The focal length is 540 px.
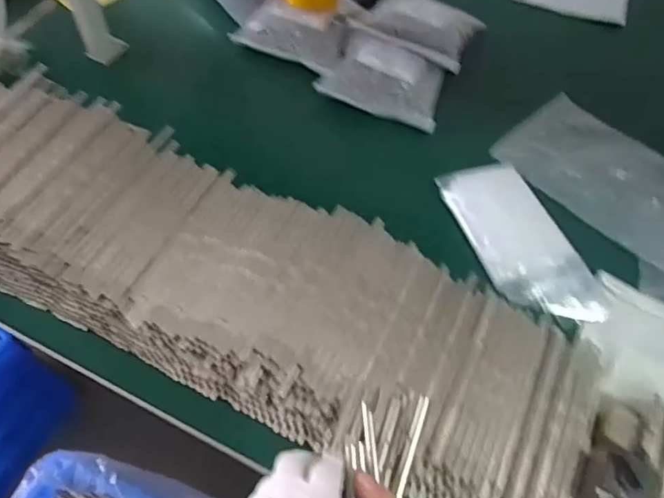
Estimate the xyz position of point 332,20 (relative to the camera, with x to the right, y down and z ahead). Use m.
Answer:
(0.000, -0.374, 0.884)

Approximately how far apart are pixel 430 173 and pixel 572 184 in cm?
20.4

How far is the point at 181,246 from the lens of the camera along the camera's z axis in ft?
1.984

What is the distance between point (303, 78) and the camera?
0.870 metres

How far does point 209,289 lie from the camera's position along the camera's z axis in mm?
592

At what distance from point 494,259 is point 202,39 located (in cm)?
60.3

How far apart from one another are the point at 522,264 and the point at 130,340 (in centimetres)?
49.0

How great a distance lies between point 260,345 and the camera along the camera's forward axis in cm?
57.3

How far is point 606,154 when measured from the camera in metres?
0.839

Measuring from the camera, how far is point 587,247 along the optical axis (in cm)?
75.1

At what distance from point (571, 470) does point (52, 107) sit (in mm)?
721

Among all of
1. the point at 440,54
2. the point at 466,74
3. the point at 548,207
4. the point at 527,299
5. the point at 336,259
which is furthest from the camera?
the point at 466,74

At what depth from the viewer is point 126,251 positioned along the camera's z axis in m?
0.605

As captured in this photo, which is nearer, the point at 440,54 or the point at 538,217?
the point at 538,217

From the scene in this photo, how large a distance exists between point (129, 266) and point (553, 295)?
20.53 inches

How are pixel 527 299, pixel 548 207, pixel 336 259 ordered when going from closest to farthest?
pixel 336 259, pixel 527 299, pixel 548 207

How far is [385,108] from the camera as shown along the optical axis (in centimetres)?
82.9

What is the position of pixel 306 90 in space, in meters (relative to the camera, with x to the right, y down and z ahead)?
(-0.042, -0.252, 0.858)

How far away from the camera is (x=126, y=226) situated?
24.22 inches

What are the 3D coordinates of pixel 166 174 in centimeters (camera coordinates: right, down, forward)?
(-20.6, -9.3, 65.8)

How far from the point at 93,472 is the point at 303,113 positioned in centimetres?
56.2

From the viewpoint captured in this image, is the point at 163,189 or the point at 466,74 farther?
the point at 466,74

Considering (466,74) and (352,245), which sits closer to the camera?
(352,245)
